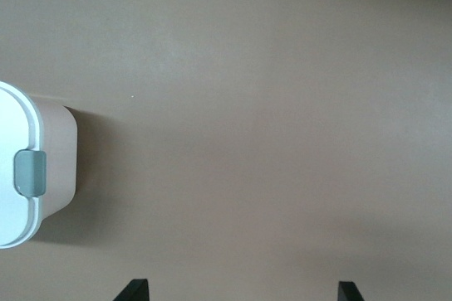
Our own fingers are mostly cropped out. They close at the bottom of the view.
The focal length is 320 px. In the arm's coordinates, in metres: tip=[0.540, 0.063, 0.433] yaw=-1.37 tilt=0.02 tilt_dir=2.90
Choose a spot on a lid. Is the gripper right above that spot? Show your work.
Lid: at (22, 158)
Spot straight below the gripper: (261, 174)
Gap right in the image ≈ -0.317 m
Gap up in the image ≈ 0.047 m
Image right, in the arm's axes = (cos(yaw), sin(yaw)) = (cos(-1.37), sin(-1.37)) = (0.199, -0.980)
Image up, in the arm's axes = (-sin(yaw), cos(yaw)) = (0.980, 0.199)
Move = gap right * image right + gap up * image up = -0.317 * (0.199, -0.980) + 0.047 * (0.980, 0.199) = (-0.017, 0.320) m
New position = tip + move = (0.540, 0.063) + (-0.017, 0.320) = (0.523, 0.383) m
Distance to move = sqrt((-0.017)^2 + 0.320^2) = 0.320 m
Lined up (within 0.02 m)? 0.320 >= 0.02, so no
